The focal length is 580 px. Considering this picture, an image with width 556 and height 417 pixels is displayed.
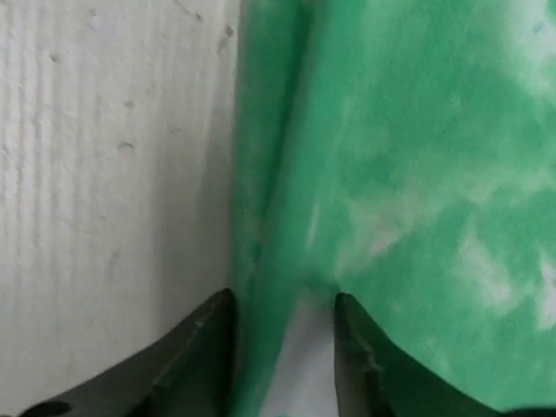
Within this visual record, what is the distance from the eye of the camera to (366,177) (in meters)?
0.138

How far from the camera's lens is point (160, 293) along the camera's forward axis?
0.466 ft

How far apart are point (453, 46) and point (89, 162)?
0.287 ft

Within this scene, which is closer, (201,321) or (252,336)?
(201,321)

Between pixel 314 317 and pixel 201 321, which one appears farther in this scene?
pixel 314 317

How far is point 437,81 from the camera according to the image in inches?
5.31

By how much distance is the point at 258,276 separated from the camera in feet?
0.458

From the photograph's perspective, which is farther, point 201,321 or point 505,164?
point 505,164

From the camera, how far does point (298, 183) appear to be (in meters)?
0.134

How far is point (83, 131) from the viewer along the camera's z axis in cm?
13.2

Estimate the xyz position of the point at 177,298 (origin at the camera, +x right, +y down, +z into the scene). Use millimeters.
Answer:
(-25, 22, 143)

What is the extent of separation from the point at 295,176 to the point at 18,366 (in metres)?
0.083

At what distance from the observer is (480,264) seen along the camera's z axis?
14.7cm

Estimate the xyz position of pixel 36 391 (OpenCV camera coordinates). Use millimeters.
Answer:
(-61, 46, 145)

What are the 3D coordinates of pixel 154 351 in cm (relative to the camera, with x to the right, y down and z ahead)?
(-2.2, 2.5, 10.2)

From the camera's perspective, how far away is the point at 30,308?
0.139 metres

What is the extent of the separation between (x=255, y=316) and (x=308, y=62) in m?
0.061

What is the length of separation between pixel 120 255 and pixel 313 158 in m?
0.051

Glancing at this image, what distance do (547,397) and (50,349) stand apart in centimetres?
13.7

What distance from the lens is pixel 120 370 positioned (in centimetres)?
9.3
